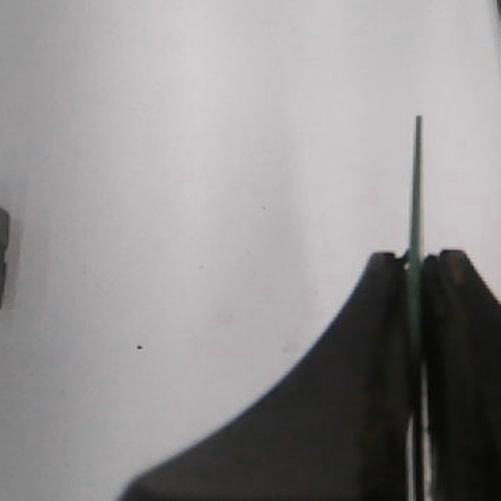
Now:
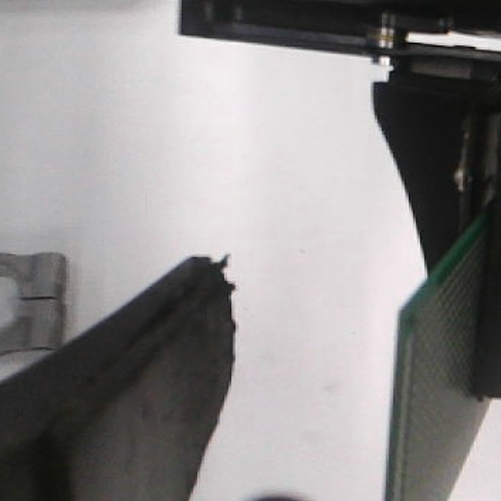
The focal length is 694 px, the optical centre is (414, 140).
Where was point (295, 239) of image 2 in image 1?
[255, 196]
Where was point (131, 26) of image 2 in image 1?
out of view
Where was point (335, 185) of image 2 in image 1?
[298, 141]
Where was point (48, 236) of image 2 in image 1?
out of view
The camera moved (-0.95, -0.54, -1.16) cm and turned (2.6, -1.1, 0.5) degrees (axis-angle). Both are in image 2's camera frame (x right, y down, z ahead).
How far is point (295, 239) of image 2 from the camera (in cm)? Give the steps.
In image 1: (255, 196)
Lens distortion: small
Without the rotation = (255, 196) rotated by (-2.6, 1.1, -0.5) degrees = (269, 229)
Shift in x = 269 - 295 = -26 px
Pixels from centre = 269 - 414 = -145 px
Depth = (focal length * move right - pixels from centre * move ahead) / shift = (694 * (-0.95) - (-145) * (-1.16)) / (-26) = (-659.3 - 168.2) / (-26) = -827.5 / (-26) = 31.8 cm
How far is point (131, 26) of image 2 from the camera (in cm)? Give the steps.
In image 1: out of view, so can't triangulate
Estimated depth ~ 34.9 cm
